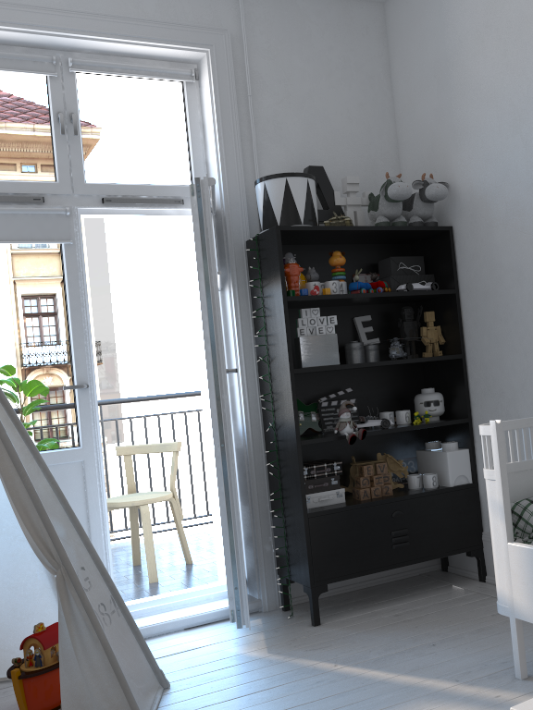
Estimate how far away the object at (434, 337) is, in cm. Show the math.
Opposite edges: (429, 311), (435, 356)
True span: about 21.9 cm
Span in pixels = sqrt((435 - 429)^2 + (356 - 311)^2) = 45 px
Focal length: about 820 px
Depth = focal length * true span / span in pixels = 820 * 21.9 / 45 = 399.1 cm
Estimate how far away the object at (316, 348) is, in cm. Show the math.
Opposite edges: (300, 351), (338, 348)
True span: about 16.8 cm
Span in pixels = sqrt((338 - 300)^2 + (351 - 348)^2) = 38 px
Depth = focal length * true span / span in pixels = 820 * 16.8 / 38 = 362.5 cm
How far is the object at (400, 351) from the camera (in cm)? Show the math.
Opposite edges: (364, 352), (431, 346)
True span: about 31.2 cm
Span in pixels = sqrt((431 - 364)^2 + (352 - 346)^2) = 67 px
Depth = focal length * true span / span in pixels = 820 * 31.2 / 67 = 381.9 cm
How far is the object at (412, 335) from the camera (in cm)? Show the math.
Opposite edges: (411, 306), (408, 356)
True span: about 24.5 cm
Span in pixels = sqrt((411 - 408)^2 + (356 - 306)^2) = 50 px
Depth = focal length * true span / span in pixels = 820 * 24.5 / 50 = 401.8 cm
